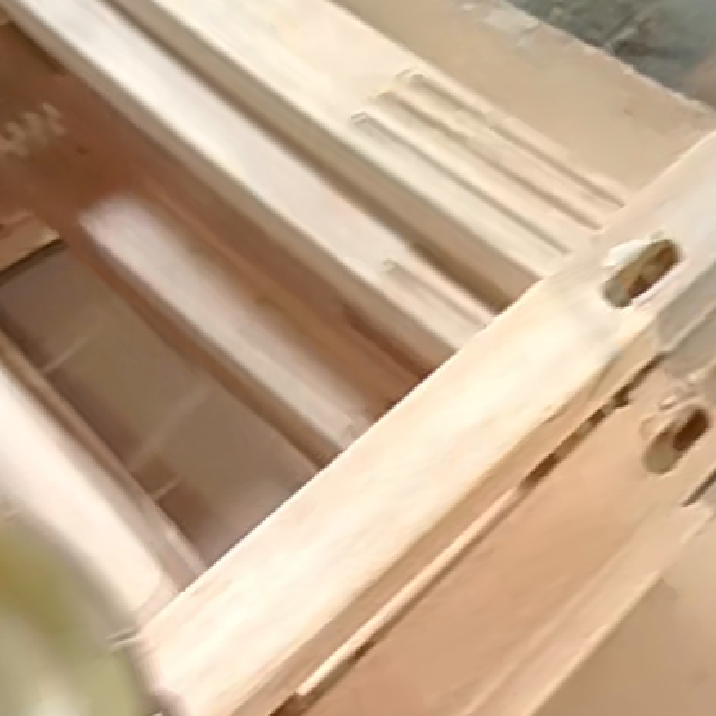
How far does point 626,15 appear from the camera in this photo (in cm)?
206.3

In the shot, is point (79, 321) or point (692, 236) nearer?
point (692, 236)

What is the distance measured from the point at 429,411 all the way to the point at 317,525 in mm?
43

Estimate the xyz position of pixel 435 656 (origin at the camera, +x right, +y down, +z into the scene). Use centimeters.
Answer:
(2.1, 8.1, 29.5)

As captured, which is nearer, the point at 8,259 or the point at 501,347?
the point at 501,347

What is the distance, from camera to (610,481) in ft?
1.03

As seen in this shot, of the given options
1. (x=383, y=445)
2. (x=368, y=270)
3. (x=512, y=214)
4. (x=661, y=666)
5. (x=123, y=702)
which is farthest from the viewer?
(x=661, y=666)

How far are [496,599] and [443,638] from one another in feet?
0.06

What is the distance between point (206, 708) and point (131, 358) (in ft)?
1.83

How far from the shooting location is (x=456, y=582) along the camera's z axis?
307mm

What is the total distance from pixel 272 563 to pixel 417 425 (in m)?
0.05

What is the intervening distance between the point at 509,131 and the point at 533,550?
132mm

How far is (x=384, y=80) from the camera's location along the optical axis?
0.36 meters

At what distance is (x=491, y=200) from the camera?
332mm

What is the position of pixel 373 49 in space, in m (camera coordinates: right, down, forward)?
(0.005, -0.107, 0.370)

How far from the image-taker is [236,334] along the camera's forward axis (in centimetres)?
53.4

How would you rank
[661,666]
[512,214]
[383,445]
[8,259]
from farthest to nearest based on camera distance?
[8,259] > [661,666] > [512,214] > [383,445]

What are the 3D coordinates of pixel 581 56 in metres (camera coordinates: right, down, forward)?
(0.193, -0.261, 0.930)

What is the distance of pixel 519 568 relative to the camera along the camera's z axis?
305mm

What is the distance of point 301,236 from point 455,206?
7.1 centimetres

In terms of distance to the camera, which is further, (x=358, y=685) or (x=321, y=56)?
(x=321, y=56)

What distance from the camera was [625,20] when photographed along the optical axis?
2.05 metres

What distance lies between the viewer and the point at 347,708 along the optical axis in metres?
0.29
